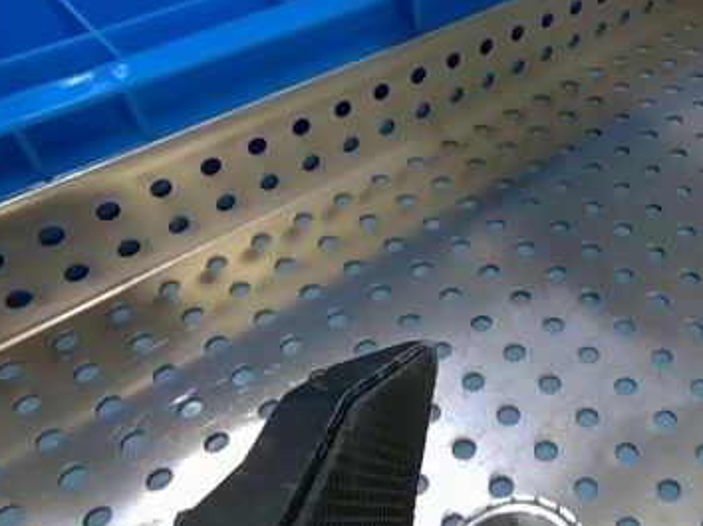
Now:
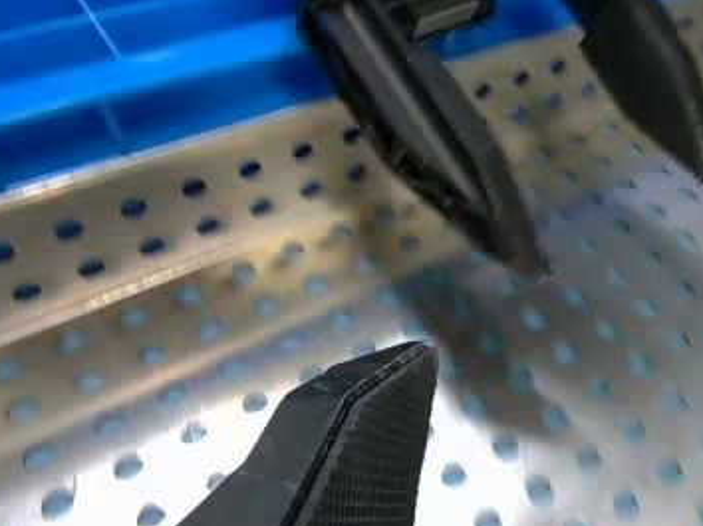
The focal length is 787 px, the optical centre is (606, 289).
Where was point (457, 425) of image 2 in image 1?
[472, 343]
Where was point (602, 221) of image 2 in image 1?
[577, 165]
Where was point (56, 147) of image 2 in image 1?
[94, 139]
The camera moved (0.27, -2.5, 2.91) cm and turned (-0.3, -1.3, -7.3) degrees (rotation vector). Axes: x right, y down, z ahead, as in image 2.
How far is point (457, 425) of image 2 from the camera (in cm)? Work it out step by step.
Same point in image 1: (472, 343)
Lens distortion: small
Without the rotation = (472, 343) rotated by (0.3, 1.3, 7.3) degrees = (485, 322)
Parallax in y = 322 - 425 = -103 px
Pixels from centre = 322 - 289 = 33 px
Depth = (focal length * move down - pixels from centre * move ahead) / parallax = (787 * (-2.5) - 33 * 2.91) / (-103) = (-1967.5 - 96.03) / (-103) = -2063.53 / (-103) = 20.0 cm
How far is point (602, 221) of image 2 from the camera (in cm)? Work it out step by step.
Same point in image 1: (577, 165)
Lens distortion: small
Without the rotation = (577, 165) rotated by (0.3, 1.3, 7.3) degrees = (611, 159)
Parallax in y = 159 - 221 = -62 px
Pixels from centre = 159 - 289 = -130 px
Depth = (focal length * move down - pixels from centre * move ahead) / parallax = (787 * (-2.5) - (-130) * 2.91) / (-62) = (-1967.5 - (-378.3)) / (-62) = -1589.2 / (-62) = 25.6 cm
